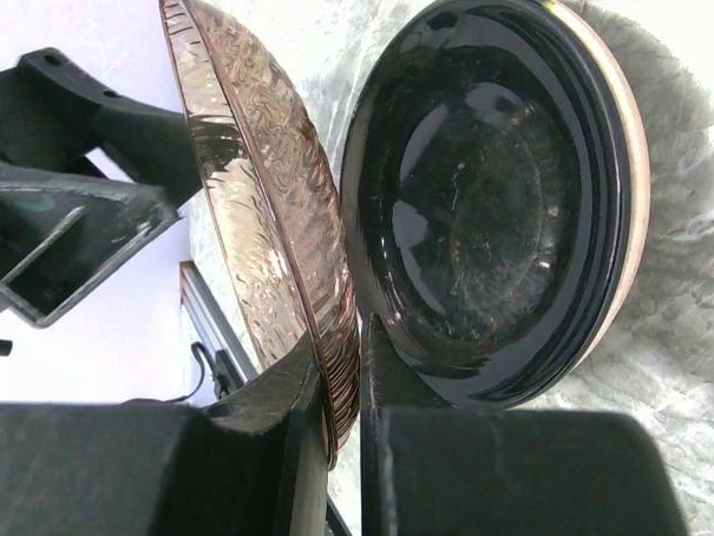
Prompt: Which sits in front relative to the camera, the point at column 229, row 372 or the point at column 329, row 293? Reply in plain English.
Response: The closer one is the point at column 329, row 293.

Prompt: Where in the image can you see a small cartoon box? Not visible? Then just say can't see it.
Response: can't see it

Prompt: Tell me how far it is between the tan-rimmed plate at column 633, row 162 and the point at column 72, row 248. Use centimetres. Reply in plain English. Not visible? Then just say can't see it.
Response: Somewhere around 20 centimeters.

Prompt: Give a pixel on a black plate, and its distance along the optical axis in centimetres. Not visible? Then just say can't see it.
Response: column 486, row 197, 17 centimeters

